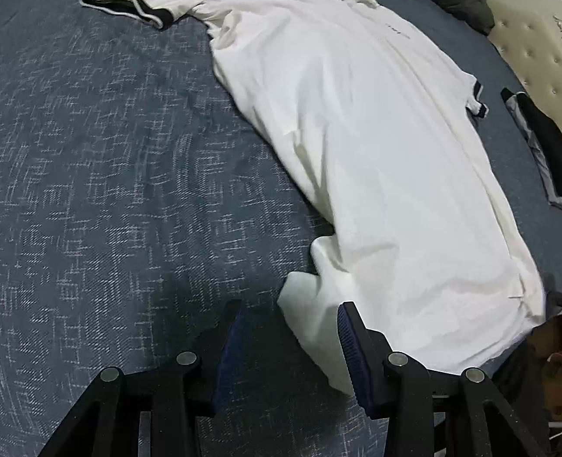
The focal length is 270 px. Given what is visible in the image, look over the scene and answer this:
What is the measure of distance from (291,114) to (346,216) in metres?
0.092

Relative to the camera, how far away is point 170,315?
0.449 ft

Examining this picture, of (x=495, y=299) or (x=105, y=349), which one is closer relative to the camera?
(x=105, y=349)

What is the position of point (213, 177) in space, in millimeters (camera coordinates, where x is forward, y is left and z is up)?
(178, 46, 34)

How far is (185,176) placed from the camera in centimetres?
17.0

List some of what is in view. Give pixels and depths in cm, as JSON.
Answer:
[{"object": "white polo shirt", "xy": [369, 147], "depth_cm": 21.7}, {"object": "dark blue bed cover", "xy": [72, 182], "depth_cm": 13.5}]

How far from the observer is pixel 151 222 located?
0.150 metres

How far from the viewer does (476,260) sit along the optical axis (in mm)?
228

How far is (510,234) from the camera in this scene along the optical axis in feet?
0.886

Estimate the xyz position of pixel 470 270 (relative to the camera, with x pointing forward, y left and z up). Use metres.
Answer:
(0.219, -0.189, -0.040)

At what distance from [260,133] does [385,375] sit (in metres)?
0.184

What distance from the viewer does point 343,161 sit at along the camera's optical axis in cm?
19.9

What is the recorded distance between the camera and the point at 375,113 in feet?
0.781

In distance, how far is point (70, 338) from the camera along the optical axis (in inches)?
4.28

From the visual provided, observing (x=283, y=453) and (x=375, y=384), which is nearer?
(x=375, y=384)

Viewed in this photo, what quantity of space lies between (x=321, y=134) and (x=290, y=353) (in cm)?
16.0

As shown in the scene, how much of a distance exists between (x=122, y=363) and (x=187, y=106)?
0.182m

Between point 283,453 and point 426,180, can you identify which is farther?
point 426,180
